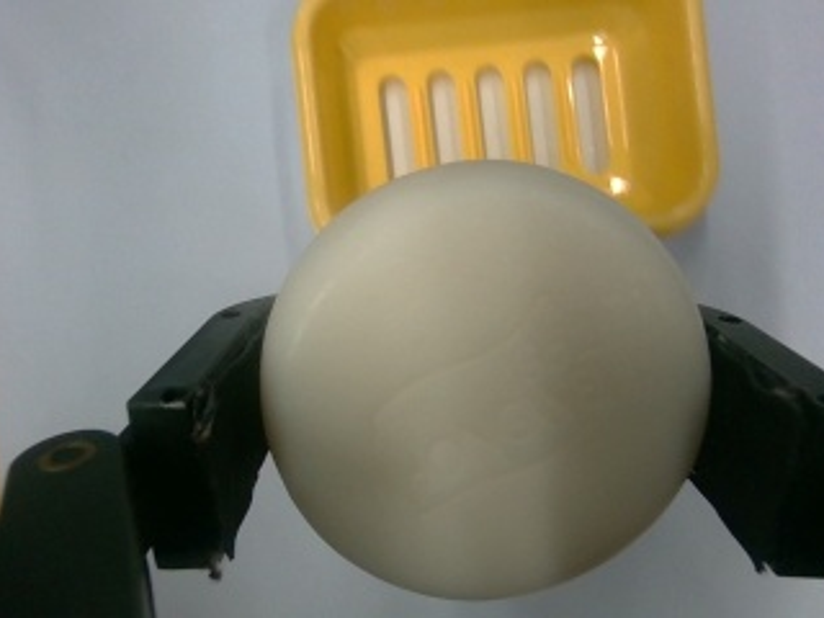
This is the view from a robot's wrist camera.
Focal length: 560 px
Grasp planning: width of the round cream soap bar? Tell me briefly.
About 58 millimeters across.
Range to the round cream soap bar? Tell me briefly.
About 65 millimeters from the camera.
